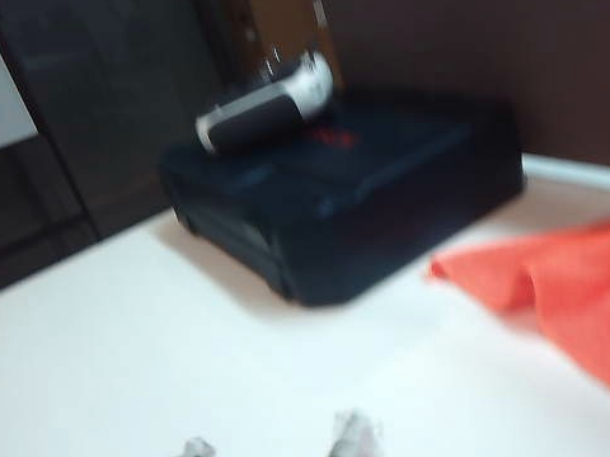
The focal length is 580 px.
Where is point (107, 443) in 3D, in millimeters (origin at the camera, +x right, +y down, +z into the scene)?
(-144, 157, 423)

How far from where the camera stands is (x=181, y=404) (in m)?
0.437

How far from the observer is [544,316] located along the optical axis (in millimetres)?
383

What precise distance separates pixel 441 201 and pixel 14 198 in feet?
7.492

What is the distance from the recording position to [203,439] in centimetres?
39.6

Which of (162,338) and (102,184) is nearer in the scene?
(162,338)

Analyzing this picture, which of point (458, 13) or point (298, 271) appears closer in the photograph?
point (298, 271)

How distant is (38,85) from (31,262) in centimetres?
72.4

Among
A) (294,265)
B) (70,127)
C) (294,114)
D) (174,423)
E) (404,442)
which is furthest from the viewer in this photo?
(70,127)

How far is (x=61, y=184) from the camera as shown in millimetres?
2483

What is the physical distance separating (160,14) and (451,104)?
91.61 inches

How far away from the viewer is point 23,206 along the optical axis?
2.411 m

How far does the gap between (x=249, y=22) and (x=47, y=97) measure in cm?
88.4

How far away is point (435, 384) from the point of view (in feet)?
1.235

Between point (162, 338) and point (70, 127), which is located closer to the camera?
point (162, 338)

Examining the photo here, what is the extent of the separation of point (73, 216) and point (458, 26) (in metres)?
2.284

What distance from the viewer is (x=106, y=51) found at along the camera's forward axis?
249.9 cm

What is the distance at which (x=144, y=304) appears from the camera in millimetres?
597

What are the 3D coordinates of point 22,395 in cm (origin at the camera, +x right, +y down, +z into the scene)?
(-24.8, 14.7, 51.3)

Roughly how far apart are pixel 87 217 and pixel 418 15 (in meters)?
2.246

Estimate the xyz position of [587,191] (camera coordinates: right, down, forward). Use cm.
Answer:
(26.1, -3.5, 53.0)

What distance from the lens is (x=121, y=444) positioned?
0.417 meters

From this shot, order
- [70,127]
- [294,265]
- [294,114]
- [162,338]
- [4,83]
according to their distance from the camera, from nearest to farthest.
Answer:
[294,265] < [162,338] < [294,114] < [4,83] < [70,127]
